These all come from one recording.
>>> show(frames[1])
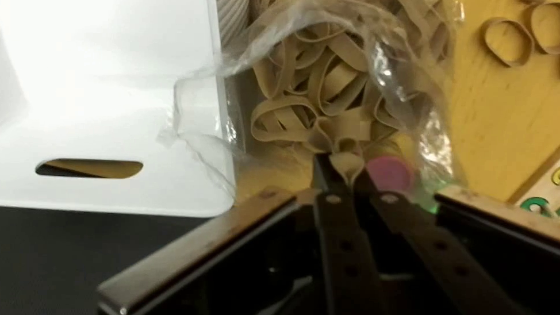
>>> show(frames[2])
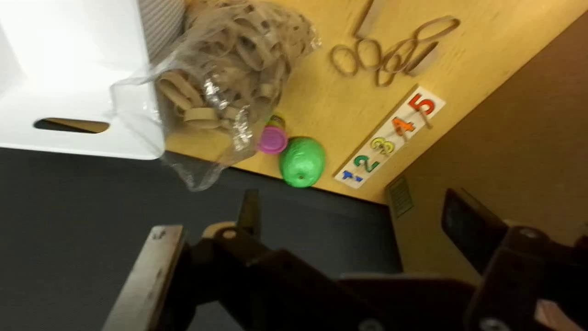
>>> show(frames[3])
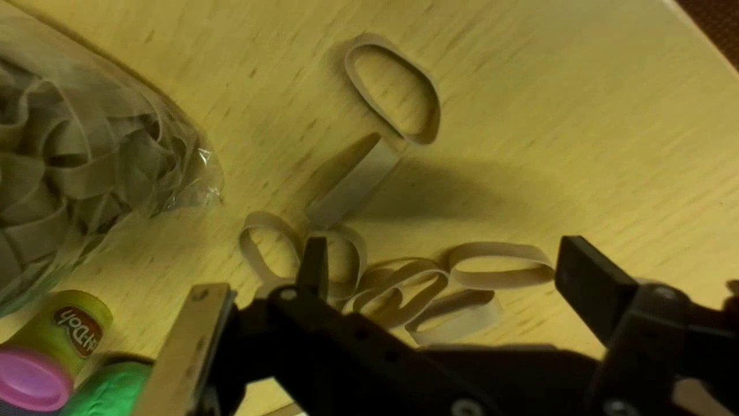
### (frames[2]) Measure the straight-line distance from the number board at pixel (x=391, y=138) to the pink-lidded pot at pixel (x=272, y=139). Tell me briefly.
Around 190 mm, point to point.

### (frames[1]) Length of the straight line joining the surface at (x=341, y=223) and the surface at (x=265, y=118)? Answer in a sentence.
It's about 169 mm.

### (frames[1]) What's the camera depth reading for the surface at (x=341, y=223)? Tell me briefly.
Around 109 mm.

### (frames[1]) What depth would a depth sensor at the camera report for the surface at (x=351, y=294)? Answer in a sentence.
I'd say 79 mm.

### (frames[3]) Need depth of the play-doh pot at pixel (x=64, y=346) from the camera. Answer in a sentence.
I'd estimate 243 mm.

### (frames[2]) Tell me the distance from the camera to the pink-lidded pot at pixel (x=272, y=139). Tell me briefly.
Maybe 511 mm.

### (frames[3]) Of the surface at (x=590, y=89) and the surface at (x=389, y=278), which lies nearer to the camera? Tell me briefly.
The surface at (x=590, y=89), it seems.

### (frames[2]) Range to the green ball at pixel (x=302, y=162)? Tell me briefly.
521 mm or so.

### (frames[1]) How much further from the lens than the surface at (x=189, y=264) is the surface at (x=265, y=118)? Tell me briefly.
176 mm farther.

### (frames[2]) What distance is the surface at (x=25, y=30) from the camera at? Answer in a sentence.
I'd say 476 mm.

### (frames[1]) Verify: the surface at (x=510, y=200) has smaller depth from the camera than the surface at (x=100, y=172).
No.

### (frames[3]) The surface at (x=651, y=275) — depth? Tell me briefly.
217 mm from the camera.

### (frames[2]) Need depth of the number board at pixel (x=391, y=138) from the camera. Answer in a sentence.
It's 540 mm away.

